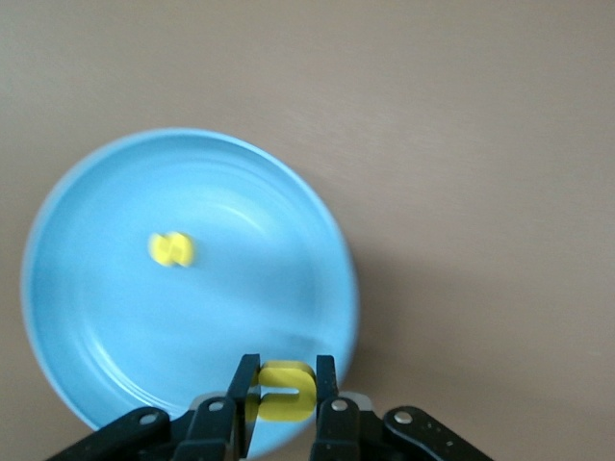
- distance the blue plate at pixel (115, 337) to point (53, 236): 3 inches
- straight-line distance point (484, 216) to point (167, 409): 9 inches
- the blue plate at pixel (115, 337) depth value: 9 inches
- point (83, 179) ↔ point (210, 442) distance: 7 inches
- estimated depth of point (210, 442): 4 inches
